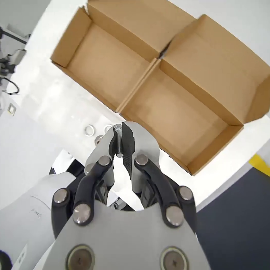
Which has the larger depth value, the spot at pixel (44, 113) or the spot at pixel (255, 63)? Tell me briefly.
The spot at pixel (44, 113), I'd say.

Could you estimate how far the spot at pixel (119, 166) is from the camera in centimetres? Roughly is fine. Tell me briefly.
Somewhere near 51 centimetres.

Based on this photo, what's the distance between the spot at pixel (130, 146) and the spot at pixel (237, 212) in centimetres? Roughly is fine. Tell me briefly.
approx 120 centimetres

I'd like the distance from the camera to the spot at pixel (48, 238). In centimetres, please. Roughly is fine. Tell me briefly.
Roughly 39 centimetres.

